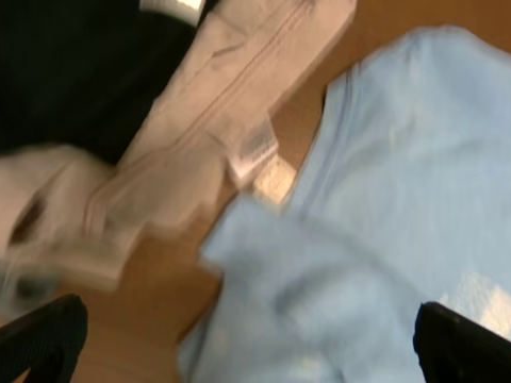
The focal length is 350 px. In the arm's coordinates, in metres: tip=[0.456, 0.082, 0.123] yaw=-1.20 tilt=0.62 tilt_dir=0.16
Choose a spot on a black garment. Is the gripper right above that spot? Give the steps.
Black garment: at (43, 70)
Going straight down, the gripper lands at: (222, 274)
Error right in the picture ≈ -0.073 m
Error up in the picture ≈ 0.081 m
Picture right, in the arm's axes = (cos(yaw), sin(yaw)) = (cos(-1.20), sin(-1.20)) = (0.362, -0.932)
Picture up, in the arm's axes = (-sin(yaw), cos(yaw)) = (0.932, 0.362)
Move = error right × picture right + error up × picture up = -0.073 × (0.362, -0.932) + 0.081 × (0.932, 0.362) = (0.049, 0.097) m
New position = tip + move = (0.456, 0.082) + (0.049, 0.097) = (0.505, 0.179) m
Distance to move = √(0.049² + 0.097²) = 0.109 m
Lined up (within 0.02 m)? 0.109 ≥ 0.02, so no
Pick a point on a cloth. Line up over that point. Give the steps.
Cloth: at (447, 175)
Going straight down, the gripper lands at: (222, 274)
Error right in the picture ≈ 0.161 m
Error up in the picture ≈ 0.069 m
Picture right, in the arm's axes = (cos(yaw), sin(yaw)) = (cos(-1.20), sin(-1.20)) = (0.362, -0.932)
Picture up, in the arm's axes = (-sin(yaw), cos(yaw)) = (0.932, 0.362)
Move = error right × picture right + error up × picture up = 0.161 × (0.362, -0.932) + 0.069 × (0.932, 0.362) = (0.123, -0.125) m
New position = tip + move = (0.456, 0.082) + (0.123, -0.125) = (0.579, -0.043) m
Distance to move = √(0.123² + (-0.125)²) = 0.175 m
Lined up already (within 0.02 m)? 0.175 ≥ 0.02, so no
